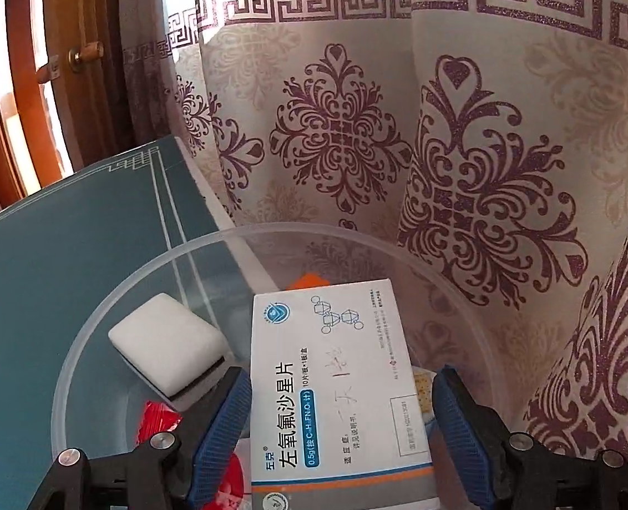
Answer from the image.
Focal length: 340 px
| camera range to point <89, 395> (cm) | 14.3 |
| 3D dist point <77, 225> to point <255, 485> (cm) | 36.6 |
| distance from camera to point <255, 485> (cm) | 8.9 |
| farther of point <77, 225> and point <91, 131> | point <91, 131> |
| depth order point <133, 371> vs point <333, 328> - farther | point <133, 371> |
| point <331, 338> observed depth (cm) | 12.7 |
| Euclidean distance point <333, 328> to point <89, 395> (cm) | 13.8 |
